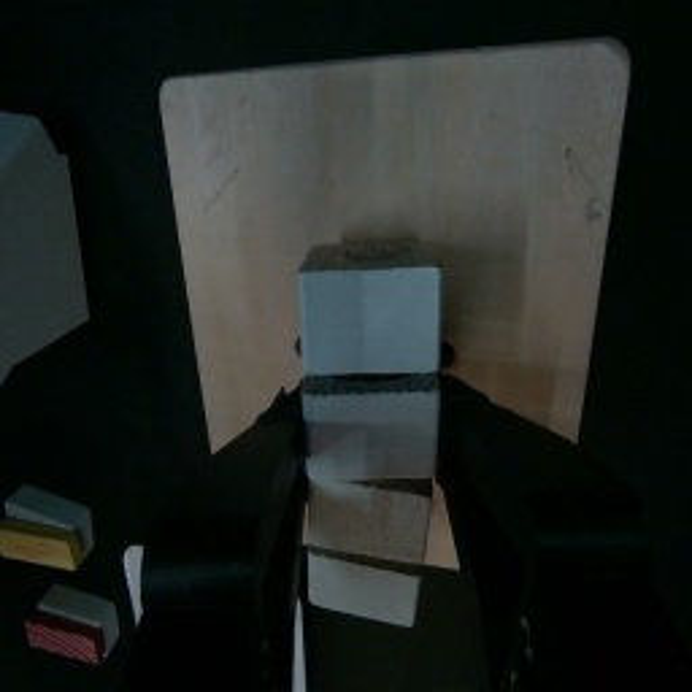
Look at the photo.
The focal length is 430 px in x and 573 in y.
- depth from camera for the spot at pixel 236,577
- 7.0 cm.
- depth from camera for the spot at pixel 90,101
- 22.3 cm.
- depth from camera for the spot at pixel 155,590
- 7.0 cm.
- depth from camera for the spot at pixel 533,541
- 7.2 cm.
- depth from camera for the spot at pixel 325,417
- 11.8 cm.
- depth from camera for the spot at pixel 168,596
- 7.0 cm.
